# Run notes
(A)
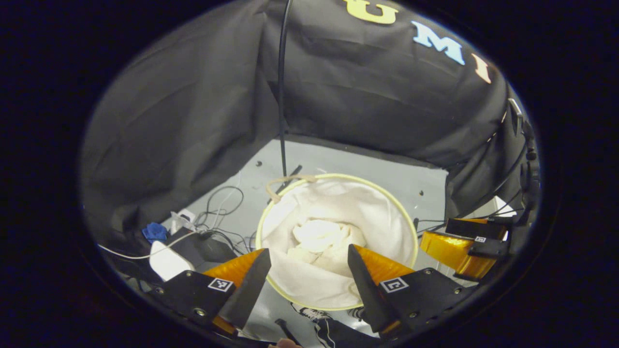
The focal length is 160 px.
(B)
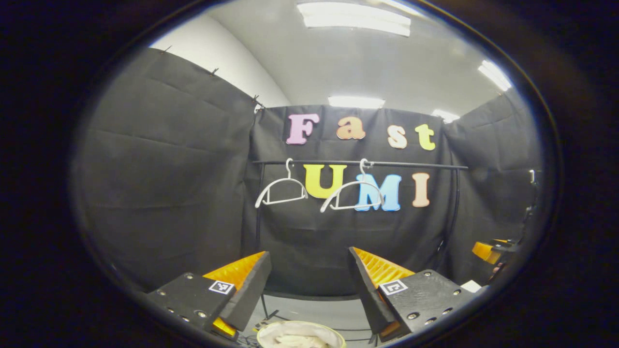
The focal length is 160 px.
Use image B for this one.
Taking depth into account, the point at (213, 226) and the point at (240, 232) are 27.4cm apart.
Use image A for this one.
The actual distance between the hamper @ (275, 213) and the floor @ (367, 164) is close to 89.9cm.
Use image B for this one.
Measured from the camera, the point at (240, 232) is 110.6cm away.
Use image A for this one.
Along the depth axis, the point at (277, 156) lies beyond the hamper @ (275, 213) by 72.2cm.
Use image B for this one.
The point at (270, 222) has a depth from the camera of 112.6cm.
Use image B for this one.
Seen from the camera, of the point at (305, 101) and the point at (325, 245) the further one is the point at (305, 101).
